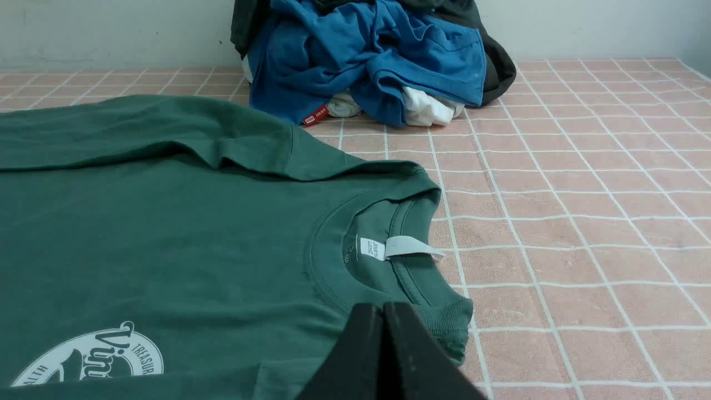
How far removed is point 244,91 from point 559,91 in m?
0.42

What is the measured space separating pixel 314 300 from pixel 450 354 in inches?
3.82

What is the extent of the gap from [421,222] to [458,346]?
0.14 meters

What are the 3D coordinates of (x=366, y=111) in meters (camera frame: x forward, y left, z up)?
(0.589, -0.001, 0.114)

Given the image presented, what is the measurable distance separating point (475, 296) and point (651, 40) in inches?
26.68

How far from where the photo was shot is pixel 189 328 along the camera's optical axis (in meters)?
0.32

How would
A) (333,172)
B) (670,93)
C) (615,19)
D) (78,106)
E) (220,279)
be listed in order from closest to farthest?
1. (220,279)
2. (333,172)
3. (78,106)
4. (670,93)
5. (615,19)

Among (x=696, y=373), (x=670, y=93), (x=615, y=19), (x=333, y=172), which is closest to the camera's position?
(x=696, y=373)

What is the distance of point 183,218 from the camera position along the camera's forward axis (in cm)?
42.3

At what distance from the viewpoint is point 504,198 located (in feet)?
1.49

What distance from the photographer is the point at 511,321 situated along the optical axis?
1.071 ft

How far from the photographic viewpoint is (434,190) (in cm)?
45.8

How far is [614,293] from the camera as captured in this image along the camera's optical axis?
34.7cm

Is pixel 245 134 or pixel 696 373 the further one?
pixel 245 134

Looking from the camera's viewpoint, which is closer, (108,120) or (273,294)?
(273,294)

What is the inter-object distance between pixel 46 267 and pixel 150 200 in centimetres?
9.8

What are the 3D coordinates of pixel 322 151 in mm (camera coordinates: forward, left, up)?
(512, 44, 59)

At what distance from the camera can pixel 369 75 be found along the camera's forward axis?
0.57 meters

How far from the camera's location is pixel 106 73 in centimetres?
70.8

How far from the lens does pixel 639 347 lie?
30.7 centimetres

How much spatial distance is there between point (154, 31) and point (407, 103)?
383 millimetres

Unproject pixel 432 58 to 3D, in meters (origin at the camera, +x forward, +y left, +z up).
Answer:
(0.586, -0.077, 0.175)

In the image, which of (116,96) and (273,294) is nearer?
(273,294)
